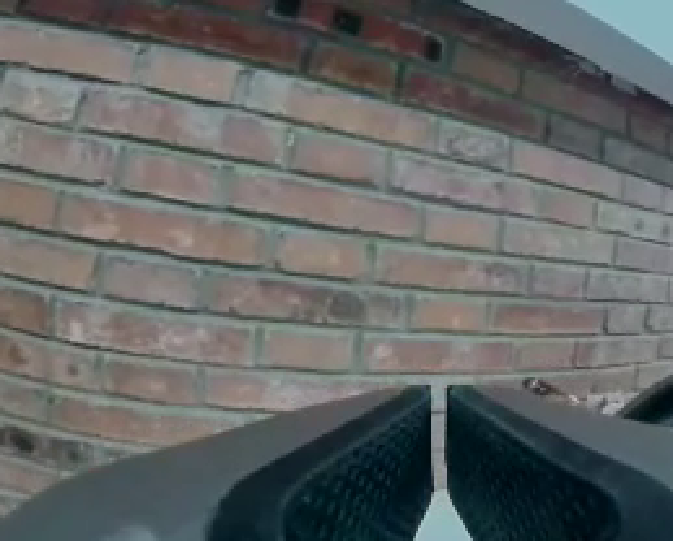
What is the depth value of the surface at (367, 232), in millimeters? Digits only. 469
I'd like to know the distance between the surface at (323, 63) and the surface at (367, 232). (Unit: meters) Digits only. 0.210
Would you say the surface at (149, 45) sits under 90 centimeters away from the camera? Yep
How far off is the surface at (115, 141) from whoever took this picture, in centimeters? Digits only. 40.4
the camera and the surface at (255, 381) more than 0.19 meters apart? Yep
